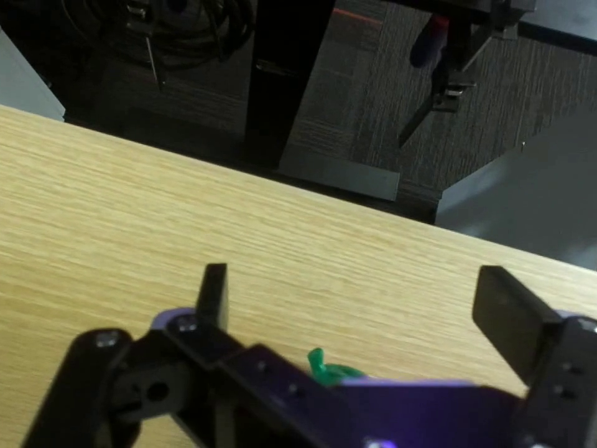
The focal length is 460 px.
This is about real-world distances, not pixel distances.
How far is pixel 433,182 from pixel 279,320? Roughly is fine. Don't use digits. ninety-five centimetres
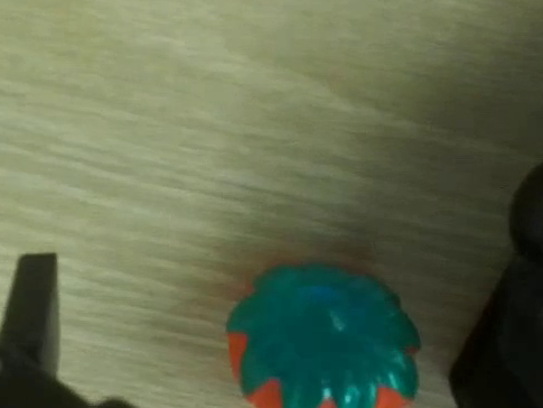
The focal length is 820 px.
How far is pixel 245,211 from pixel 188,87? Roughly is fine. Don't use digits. four centimetres
